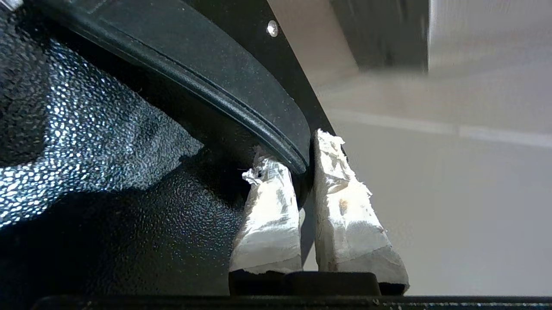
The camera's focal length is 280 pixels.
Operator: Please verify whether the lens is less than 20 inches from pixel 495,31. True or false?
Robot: true
